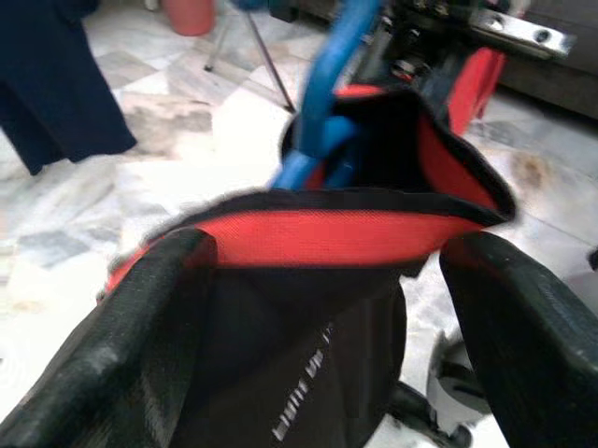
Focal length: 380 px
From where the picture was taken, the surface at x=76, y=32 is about 802 millimeters away.
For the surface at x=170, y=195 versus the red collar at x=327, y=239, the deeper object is the surface at x=170, y=195.
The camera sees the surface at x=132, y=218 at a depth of 1020 millimeters.
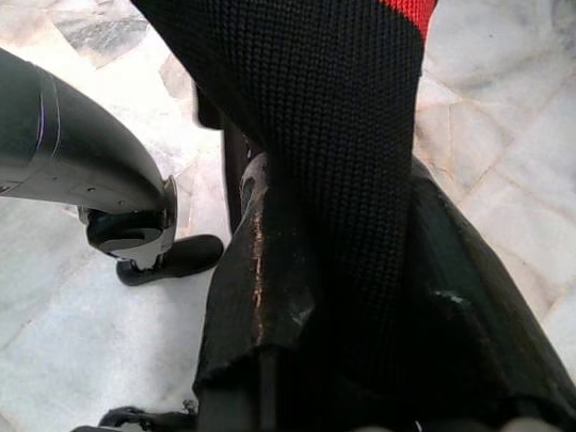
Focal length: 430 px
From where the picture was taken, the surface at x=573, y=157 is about 824 millimeters away.
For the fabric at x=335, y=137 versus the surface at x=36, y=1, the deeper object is the surface at x=36, y=1.
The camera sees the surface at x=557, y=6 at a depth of 953 millimeters.
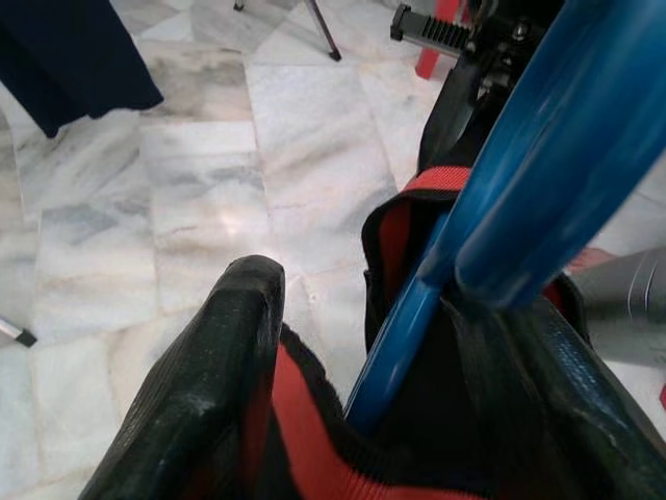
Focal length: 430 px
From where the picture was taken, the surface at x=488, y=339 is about 75 millimeters away.
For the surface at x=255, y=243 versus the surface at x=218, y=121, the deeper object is the surface at x=218, y=121.
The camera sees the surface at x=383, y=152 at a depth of 1111 millimeters.
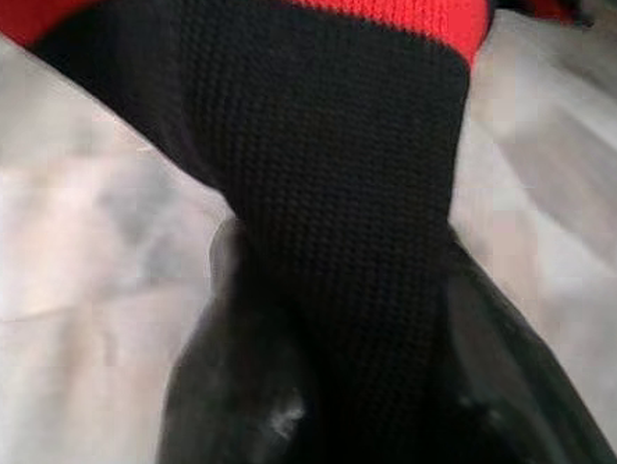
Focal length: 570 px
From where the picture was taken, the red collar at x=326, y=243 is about 56 millimeters away.
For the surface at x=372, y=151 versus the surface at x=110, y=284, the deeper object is the surface at x=110, y=284.
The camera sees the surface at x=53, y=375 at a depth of 740 millimeters.
